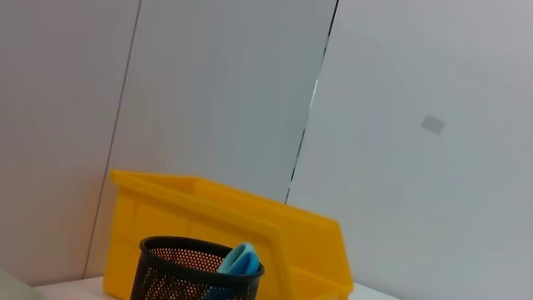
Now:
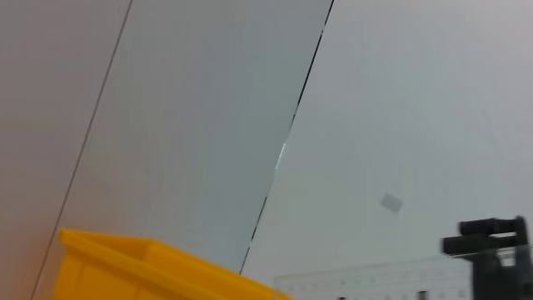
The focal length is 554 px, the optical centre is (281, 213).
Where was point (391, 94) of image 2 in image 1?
[426, 9]
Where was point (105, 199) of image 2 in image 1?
[149, 141]
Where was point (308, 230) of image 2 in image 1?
[348, 159]
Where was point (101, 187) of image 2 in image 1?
[144, 129]
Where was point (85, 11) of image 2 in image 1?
out of view
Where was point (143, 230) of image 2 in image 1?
[188, 169]
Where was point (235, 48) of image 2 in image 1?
out of view
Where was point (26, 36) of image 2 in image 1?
out of view
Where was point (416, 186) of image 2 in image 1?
[458, 103]
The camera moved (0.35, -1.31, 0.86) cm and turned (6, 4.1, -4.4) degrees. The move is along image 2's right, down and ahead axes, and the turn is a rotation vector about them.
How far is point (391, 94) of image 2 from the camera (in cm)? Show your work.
Same point in image 1: (426, 9)
Lens distortion: small
With the camera's turn undone = (426, 9) rotated by (-6, -4.1, 4.4) degrees = (393, 85)
Disparity in y = 85 - 94 = -9 px, too small to triangulate
Estimated depth ≈ 85.5 cm
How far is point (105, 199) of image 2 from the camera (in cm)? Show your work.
Same point in image 1: (149, 141)
Lens distortion: small
With the camera's turn undone = (149, 141) rotated by (-6, -4.1, 4.4) degrees = (112, 187)
Disparity in y = 187 - 199 = -12 px
Pixels from centre = 187 - 213 = -26 px
Depth = (focal length · move down - pixels from centre · move ahead) / disparity = (554 · (-1.31) - (-26) · 0.86) / (-12) = (-725.74 - (-22.36)) / (-12) = -703.38 / (-12) = 58.6 cm
